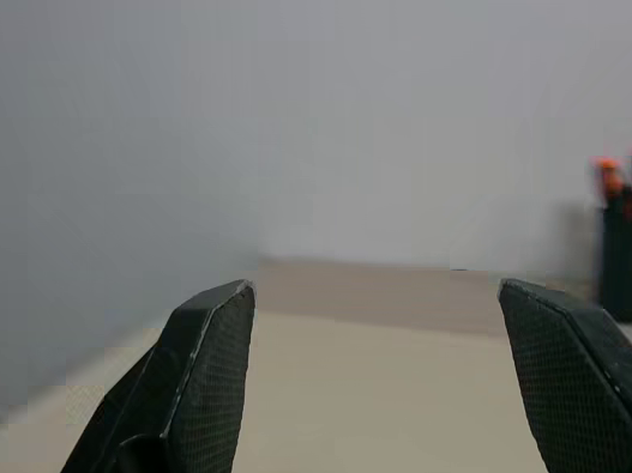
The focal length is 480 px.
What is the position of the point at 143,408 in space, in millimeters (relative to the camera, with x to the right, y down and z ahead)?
(-22, 22, 61)

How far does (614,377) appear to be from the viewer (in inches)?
2.41

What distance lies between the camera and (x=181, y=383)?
63mm

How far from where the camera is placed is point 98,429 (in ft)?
0.20

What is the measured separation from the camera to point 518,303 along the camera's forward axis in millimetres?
92

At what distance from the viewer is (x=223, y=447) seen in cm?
7.7

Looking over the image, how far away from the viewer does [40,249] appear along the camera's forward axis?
84.8 cm

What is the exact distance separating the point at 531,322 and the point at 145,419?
0.220 feet

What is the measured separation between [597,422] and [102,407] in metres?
0.07

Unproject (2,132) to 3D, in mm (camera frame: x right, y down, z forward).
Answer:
(-528, -176, 818)

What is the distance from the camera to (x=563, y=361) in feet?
0.24

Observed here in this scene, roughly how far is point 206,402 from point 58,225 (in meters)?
0.87

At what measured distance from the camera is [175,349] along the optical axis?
6.9cm

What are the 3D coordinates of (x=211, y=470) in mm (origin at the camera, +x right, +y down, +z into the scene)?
(-16, 35, 70)

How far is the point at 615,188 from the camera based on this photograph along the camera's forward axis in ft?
1.65
